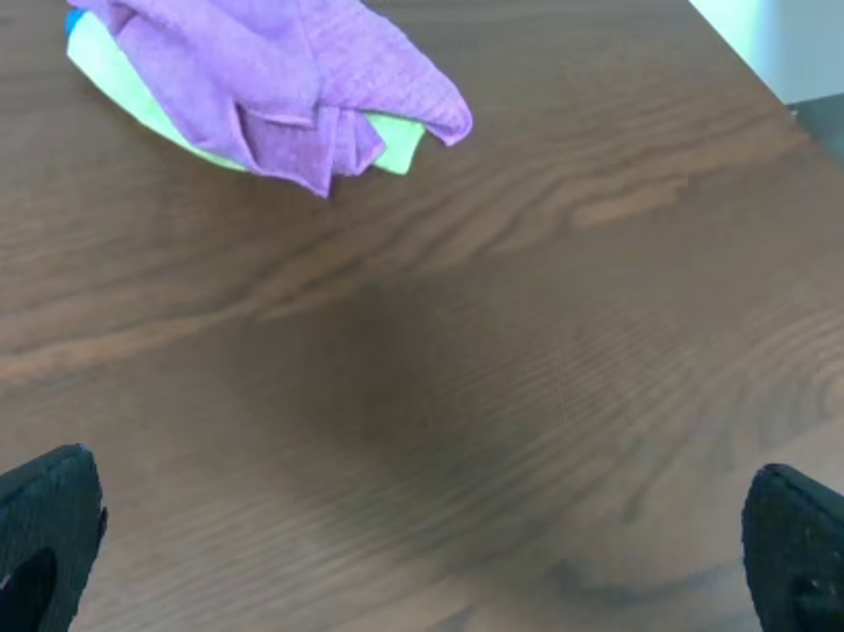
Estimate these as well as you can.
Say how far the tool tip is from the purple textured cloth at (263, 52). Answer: 32.6 centimeters
